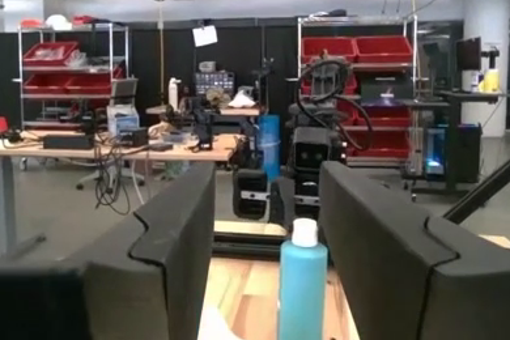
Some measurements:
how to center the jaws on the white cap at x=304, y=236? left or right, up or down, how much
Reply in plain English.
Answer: For the TCP to aim directly at the white cap at x=304, y=236, the required in-plane correction is 2.5 inches to the right and 8.6 inches down.
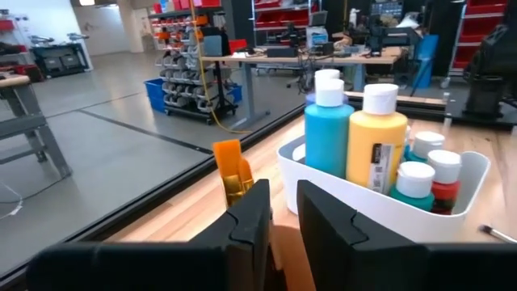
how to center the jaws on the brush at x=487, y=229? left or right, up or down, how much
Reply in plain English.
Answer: For the TCP to aim directly at the brush at x=487, y=229, the required in-plane correction is 9.3 inches to the right and 4.9 inches down.
